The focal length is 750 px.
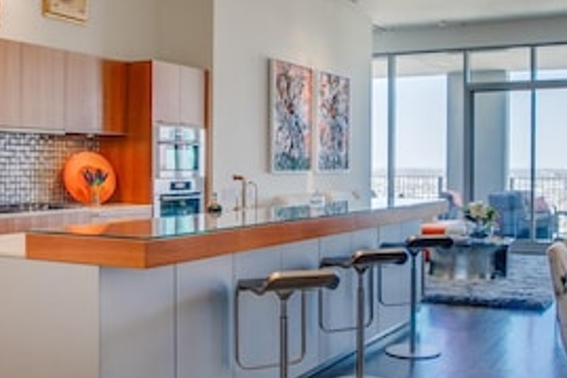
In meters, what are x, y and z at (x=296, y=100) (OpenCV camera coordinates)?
(0.16, -0.95, 8.15)

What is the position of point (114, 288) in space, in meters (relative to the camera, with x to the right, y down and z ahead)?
(-0.63, 0.39, 3.02)

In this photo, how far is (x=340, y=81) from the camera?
9.10 m

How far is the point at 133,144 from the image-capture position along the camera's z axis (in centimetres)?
663

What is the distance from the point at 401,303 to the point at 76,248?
2.86 metres

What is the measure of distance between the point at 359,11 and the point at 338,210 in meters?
5.57

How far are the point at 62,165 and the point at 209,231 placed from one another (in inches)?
147

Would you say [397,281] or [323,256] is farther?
[397,281]

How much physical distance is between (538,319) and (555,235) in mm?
4081

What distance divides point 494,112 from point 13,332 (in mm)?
8086

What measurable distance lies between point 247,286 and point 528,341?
102 inches

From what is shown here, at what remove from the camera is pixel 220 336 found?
11.7 feet

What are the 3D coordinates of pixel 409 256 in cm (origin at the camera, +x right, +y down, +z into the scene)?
(81, 43, 467)

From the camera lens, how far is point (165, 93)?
6.60 meters

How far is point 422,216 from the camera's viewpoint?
554cm

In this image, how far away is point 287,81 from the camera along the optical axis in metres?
8.01

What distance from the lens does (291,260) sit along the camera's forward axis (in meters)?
4.10

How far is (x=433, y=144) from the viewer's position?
34.7 feet

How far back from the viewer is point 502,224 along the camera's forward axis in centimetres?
981

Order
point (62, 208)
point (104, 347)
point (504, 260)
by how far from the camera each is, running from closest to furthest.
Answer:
point (104, 347) → point (62, 208) → point (504, 260)

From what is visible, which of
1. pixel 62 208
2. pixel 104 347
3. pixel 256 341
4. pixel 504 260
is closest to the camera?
pixel 104 347

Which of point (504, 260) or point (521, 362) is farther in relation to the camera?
point (504, 260)
